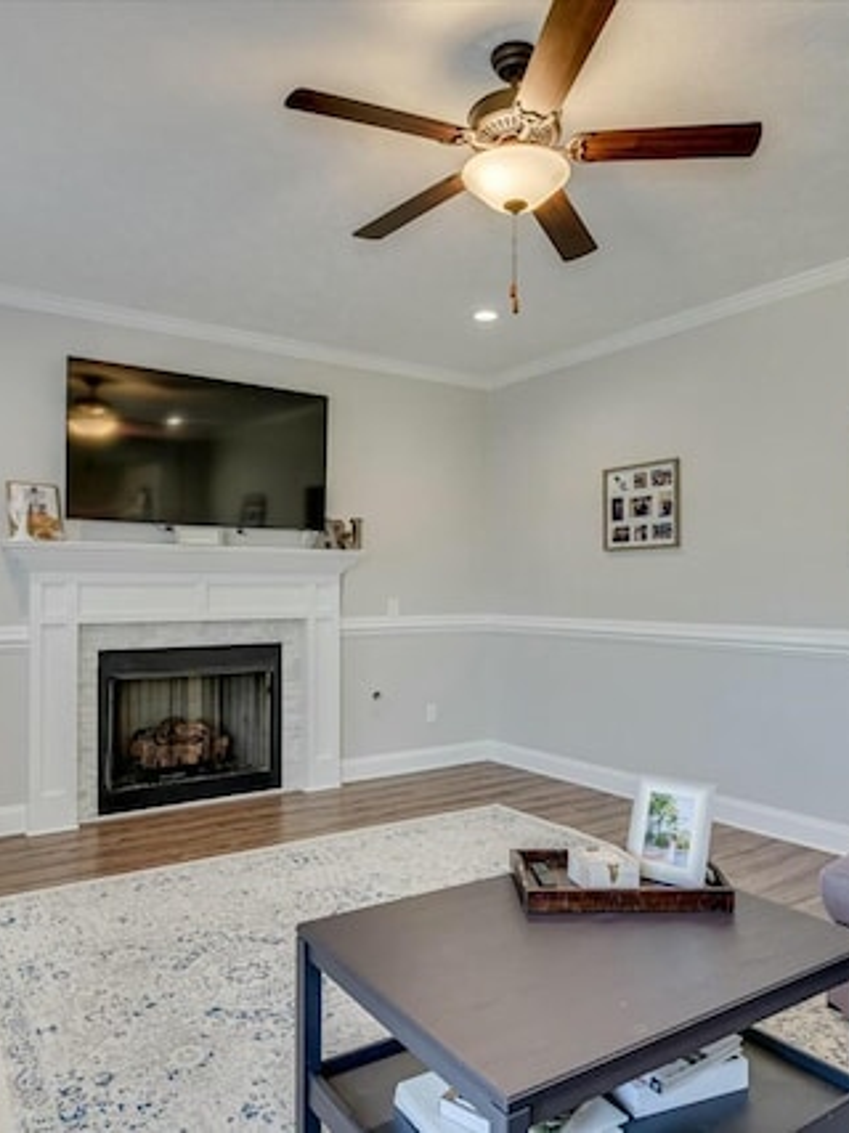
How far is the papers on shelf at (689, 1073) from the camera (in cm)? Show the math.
Edges: (616, 1103), (748, 1060)
Actual span ≈ 26.4 cm
Span in the image = √((748 − 616)² + (1103 − 1060)²) = 139 px
Focal length ≈ 850 px
Depth = focal length × actual span / span in the image = 850 × 26.4 / 139 = 161.4 cm
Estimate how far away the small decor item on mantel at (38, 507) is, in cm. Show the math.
Edges: (35, 482), (35, 540)
Actual span ≈ 28.2 cm
Span in the image = 540 − 482 = 58 px
Depth = focal length × actual span / span in the image = 850 × 28.2 / 58 = 413.3 cm
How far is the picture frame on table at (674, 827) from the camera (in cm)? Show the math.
Edges: (670, 780), (670, 885)
Actual span ≈ 24.3 cm
Span in the image = 885 − 780 = 105 px
Depth = focal length × actual span / span in the image = 850 × 24.3 / 105 = 196.7 cm
